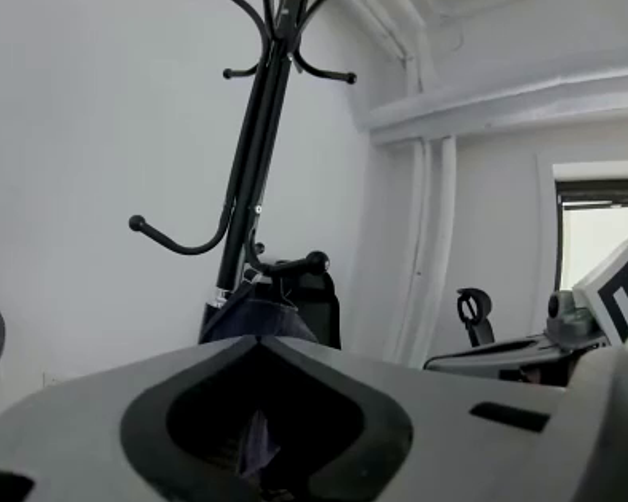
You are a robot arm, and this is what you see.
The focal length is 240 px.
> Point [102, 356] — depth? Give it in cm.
I'd estimate 63.1 centimeters.
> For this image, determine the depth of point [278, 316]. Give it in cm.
20.5 centimeters or so.
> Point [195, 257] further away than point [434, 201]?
nope
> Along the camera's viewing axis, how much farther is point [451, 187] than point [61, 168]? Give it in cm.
94.7 centimeters.
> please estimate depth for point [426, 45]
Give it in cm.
Looks like 126.1 centimeters.
